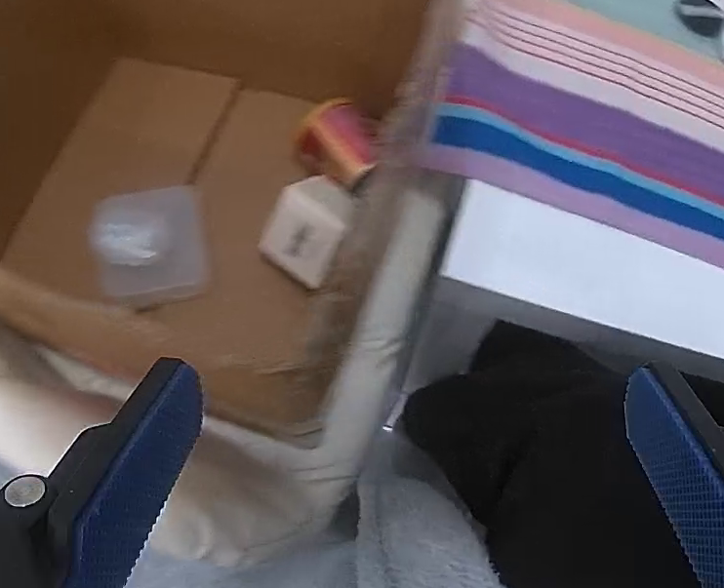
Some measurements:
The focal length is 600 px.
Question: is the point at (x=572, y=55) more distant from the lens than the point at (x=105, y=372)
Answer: yes

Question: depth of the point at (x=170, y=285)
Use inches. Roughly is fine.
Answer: 16 inches

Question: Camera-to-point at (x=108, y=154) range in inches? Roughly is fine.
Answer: 18 inches

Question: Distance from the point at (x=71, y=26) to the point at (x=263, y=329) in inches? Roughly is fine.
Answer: 11 inches

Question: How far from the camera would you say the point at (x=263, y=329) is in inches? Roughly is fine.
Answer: 16 inches

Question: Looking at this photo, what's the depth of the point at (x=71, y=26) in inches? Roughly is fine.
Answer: 16 inches

